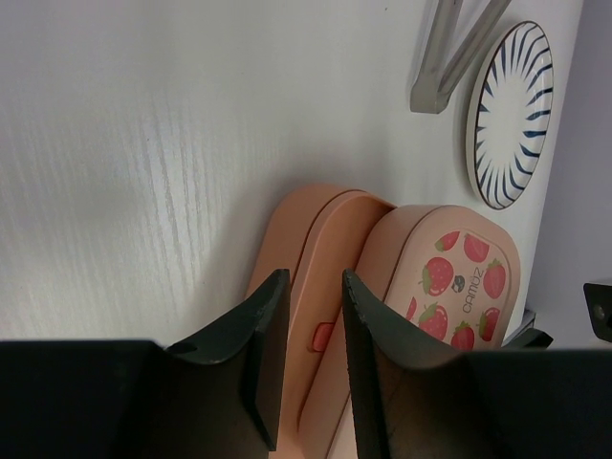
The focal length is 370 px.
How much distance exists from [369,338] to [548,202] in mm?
672

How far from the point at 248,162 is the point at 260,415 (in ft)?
0.55

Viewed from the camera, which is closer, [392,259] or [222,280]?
[392,259]

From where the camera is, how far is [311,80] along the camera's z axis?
0.783ft

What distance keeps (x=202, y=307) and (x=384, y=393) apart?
19.4 cm

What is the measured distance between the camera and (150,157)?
185 millimetres

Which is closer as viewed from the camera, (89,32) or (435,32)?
(89,32)

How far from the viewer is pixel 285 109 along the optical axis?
9.09 inches

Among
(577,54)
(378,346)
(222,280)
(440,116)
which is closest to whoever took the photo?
(378,346)

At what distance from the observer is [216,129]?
0.20 metres

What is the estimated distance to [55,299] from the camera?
0.564 ft

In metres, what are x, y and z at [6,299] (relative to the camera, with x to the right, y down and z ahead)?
(-0.132, 0.030, 0.159)

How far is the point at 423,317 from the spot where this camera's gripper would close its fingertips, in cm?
8.8

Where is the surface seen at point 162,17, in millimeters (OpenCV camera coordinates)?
(-70, -99, 173)

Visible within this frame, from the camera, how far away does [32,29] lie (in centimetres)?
14.4

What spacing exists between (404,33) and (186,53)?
0.18 metres

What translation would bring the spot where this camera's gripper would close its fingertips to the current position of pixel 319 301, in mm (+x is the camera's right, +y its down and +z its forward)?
(4, 22, 64)

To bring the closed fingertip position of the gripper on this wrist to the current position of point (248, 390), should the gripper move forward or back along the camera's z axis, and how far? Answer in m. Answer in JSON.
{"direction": "back", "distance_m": 0.082}

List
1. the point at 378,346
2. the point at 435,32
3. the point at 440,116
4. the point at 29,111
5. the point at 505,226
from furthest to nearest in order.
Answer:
the point at 505,226 → the point at 440,116 → the point at 435,32 → the point at 29,111 → the point at 378,346

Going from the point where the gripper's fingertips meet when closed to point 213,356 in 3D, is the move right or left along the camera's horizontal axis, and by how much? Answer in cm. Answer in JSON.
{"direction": "left", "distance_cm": 1.9}

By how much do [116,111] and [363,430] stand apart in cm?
16.8

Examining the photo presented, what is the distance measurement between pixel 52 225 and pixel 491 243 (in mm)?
232

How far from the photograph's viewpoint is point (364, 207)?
0.733ft

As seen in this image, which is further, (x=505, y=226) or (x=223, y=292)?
(x=505, y=226)

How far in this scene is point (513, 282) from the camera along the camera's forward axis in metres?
0.24

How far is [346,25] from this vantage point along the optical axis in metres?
0.25

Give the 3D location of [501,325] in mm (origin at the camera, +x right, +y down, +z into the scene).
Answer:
(124, 62, 242)
